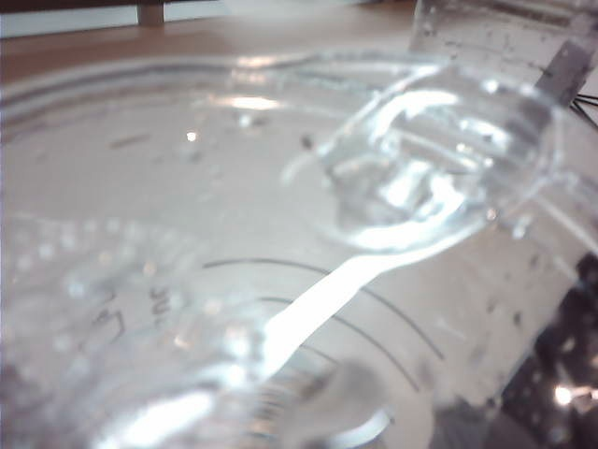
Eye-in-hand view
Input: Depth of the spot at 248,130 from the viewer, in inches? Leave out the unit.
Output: 11.6
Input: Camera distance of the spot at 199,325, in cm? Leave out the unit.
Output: 16.6
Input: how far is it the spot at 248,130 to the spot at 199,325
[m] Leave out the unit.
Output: 0.165
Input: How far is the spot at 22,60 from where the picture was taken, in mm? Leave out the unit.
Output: 317
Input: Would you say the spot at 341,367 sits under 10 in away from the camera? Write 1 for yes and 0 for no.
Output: 1
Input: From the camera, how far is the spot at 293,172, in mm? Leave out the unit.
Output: 263
